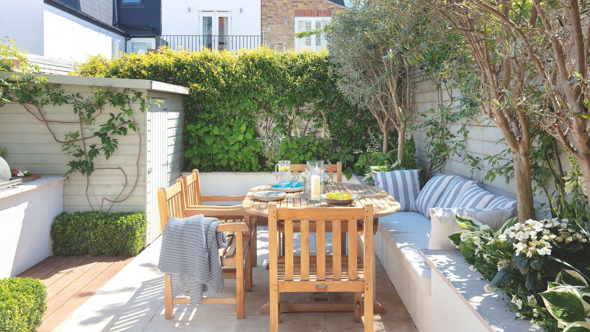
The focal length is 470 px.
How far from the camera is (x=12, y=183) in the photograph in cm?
399

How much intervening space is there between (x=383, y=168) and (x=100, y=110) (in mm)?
3174

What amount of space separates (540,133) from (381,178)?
2.11m

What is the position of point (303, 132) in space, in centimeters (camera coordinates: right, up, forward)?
(12, 50, 703)

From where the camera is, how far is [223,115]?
679 cm

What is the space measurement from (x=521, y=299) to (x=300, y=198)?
190cm

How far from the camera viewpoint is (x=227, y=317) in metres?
3.37

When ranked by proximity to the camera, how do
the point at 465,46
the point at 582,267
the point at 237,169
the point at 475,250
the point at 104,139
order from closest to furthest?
the point at 582,267
the point at 475,250
the point at 465,46
the point at 104,139
the point at 237,169

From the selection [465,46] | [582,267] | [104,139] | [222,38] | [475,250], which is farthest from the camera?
[222,38]

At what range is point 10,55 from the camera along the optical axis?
14.1ft

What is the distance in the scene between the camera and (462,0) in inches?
99.4

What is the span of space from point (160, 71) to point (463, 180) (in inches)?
168

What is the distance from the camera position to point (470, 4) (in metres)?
2.33

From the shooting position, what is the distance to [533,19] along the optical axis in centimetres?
240

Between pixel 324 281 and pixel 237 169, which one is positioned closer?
pixel 324 281

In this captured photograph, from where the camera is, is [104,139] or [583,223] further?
[104,139]

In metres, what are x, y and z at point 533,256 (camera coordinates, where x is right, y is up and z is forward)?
(1.07, -0.41, 2.12)

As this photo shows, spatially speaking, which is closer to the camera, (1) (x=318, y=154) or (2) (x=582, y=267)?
(2) (x=582, y=267)

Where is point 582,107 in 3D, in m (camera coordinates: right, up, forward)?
(1.14, 0.23, 1.87)

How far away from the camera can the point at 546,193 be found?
123 inches

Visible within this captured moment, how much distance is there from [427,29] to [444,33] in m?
0.76

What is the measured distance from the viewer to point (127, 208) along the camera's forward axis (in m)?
4.90

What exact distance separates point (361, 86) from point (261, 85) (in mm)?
1569
